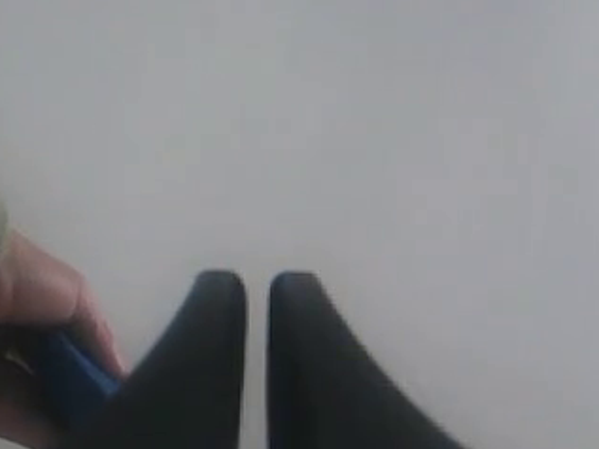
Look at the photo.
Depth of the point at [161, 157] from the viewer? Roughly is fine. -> The point at [161, 157] is at a depth of 77 cm.
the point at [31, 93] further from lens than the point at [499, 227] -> No
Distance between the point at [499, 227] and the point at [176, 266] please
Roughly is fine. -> The 3D distance between the point at [499, 227] and the point at [176, 266] comes to 33 cm.
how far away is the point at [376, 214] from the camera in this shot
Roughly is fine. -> The depth of the point at [376, 214] is 87 cm.
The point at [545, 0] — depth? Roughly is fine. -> The point at [545, 0] is at a depth of 83 cm.
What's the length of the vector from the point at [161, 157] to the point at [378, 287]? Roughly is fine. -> The 3D distance between the point at [161, 157] and the point at [378, 287] comes to 26 cm.
